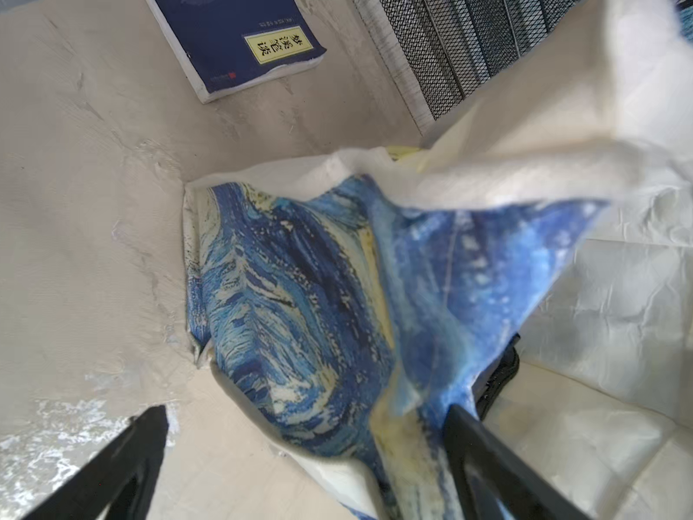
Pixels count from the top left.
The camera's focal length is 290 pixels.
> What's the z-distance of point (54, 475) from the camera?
~17.0 cm
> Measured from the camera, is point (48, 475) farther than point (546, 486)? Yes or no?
yes
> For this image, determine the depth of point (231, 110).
~28.3 cm
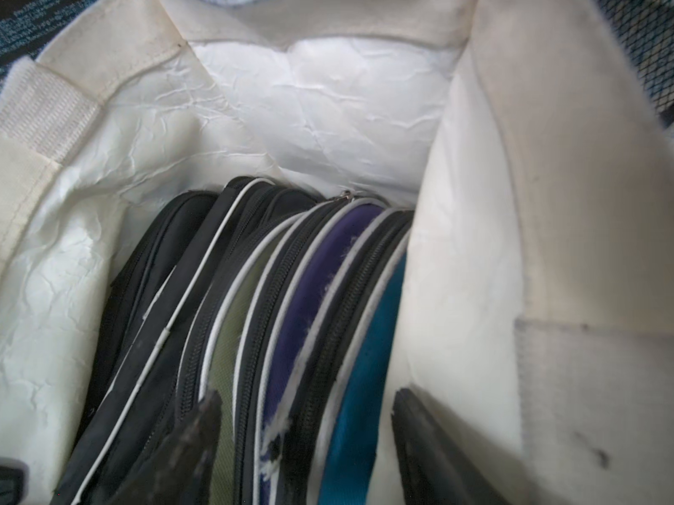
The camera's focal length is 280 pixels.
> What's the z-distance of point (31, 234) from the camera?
~13.5 cm
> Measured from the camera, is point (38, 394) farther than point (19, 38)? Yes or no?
no
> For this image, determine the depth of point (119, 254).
~17.9 cm
